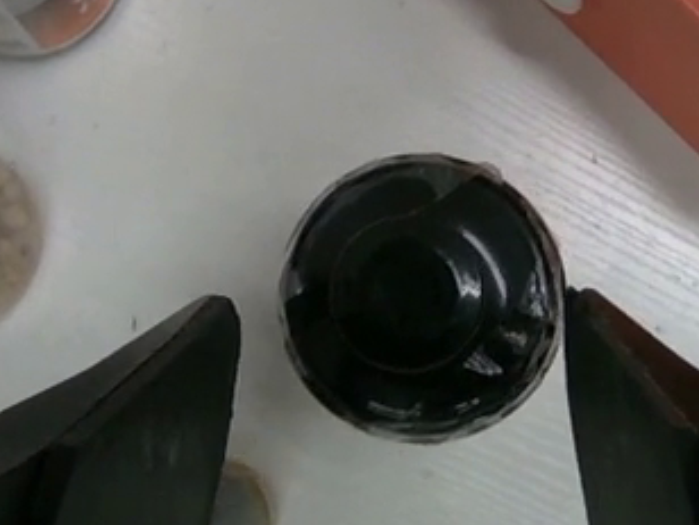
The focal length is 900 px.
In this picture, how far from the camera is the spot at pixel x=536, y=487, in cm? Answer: 27.7cm.
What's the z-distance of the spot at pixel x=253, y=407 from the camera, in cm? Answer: 28.6cm.
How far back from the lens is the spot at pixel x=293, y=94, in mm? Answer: 292mm.
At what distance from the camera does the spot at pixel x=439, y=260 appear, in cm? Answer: 15.5cm.
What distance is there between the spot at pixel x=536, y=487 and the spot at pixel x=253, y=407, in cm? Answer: 9.1cm.
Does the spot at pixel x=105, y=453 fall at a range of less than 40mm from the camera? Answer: No.
